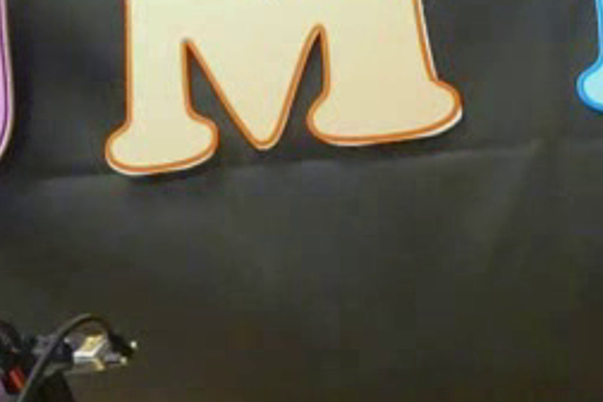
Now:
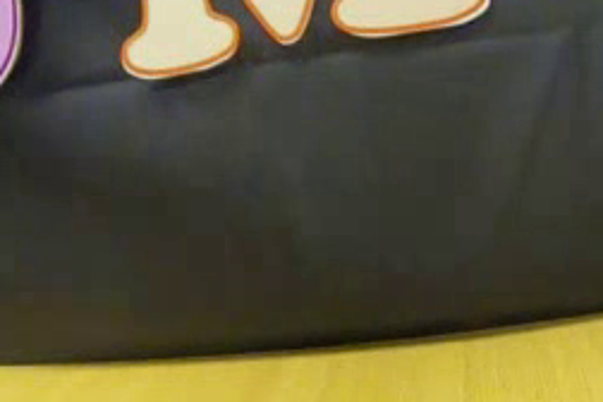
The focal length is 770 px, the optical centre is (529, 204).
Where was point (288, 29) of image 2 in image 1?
[265, 134]
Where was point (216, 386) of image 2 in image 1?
out of view
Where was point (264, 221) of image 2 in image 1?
[237, 317]
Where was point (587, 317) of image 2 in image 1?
out of view
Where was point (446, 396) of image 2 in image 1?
out of view
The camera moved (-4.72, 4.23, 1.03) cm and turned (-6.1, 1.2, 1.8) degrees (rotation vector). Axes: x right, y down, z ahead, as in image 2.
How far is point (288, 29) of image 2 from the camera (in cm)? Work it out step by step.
In image 1: (265, 134)
Lens distortion: too large to triangulate
Depth ≈ 69.9 cm
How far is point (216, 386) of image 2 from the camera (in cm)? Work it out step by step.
In image 1: out of view, so can't triangulate
Depth ≈ 68.7 cm
